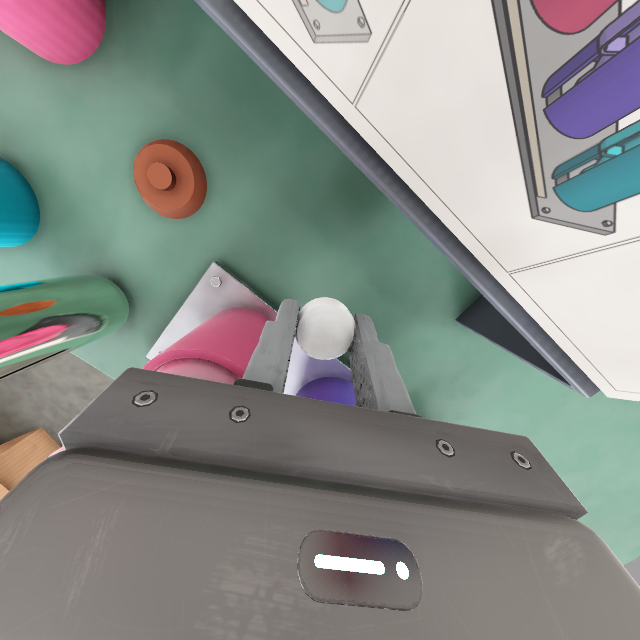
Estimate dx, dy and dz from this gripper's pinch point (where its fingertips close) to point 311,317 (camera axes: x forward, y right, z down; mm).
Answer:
(-20, -7, -2)

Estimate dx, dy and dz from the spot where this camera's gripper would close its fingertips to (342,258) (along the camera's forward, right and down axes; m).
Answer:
(0.120, 0.022, -0.068)

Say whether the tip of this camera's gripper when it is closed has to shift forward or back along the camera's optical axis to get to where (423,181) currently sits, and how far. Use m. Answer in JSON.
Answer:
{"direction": "back", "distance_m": 0.046}

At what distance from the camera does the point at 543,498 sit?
5.5 centimetres

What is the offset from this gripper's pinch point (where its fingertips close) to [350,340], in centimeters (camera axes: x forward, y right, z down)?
(-1.6, 1.4, 1.1)

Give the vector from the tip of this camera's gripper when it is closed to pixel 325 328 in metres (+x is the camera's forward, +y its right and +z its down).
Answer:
(-0.018, 0.000, 0.004)

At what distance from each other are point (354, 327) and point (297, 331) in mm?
31

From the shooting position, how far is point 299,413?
0.06 meters

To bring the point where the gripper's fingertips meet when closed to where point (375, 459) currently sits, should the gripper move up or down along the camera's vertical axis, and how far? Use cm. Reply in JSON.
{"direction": "down", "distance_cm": 3.0}

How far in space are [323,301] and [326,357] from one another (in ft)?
0.10

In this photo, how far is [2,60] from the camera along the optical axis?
8.59 inches

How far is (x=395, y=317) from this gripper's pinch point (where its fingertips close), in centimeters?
16.6

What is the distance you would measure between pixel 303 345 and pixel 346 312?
0.03 meters

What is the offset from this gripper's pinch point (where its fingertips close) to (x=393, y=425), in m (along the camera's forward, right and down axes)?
(-0.089, 0.016, 0.027)

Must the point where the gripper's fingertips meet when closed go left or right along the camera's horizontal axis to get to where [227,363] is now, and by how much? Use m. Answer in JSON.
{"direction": "left", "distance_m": 0.067}

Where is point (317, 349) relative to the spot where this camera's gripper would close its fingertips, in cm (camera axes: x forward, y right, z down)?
(-1.5, -0.4, 1.6)

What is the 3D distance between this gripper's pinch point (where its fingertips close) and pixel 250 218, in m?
0.17

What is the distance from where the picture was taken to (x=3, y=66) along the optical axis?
0.22 metres

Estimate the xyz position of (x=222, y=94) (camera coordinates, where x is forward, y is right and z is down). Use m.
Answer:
(0.227, -0.089, -0.206)

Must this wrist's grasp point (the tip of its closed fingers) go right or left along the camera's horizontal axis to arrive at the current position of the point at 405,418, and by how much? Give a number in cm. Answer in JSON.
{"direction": "right", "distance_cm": 2.0}
